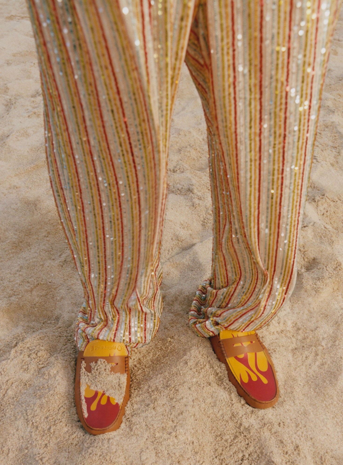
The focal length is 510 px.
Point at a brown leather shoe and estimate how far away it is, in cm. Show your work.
Pixel: (102, 385)
Endpoints: (98, 433), (105, 340)
Size in the image = √((105 − 98)² + (433 − 340)²) = 93 px
Actual size ≈ 18.0 cm
Depth = focal length × actual size ÷ size in the image = 510 × 18.0 ÷ 93 = 98.7 cm
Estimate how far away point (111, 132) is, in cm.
71.3
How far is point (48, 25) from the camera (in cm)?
65.2
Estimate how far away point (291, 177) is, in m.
0.800
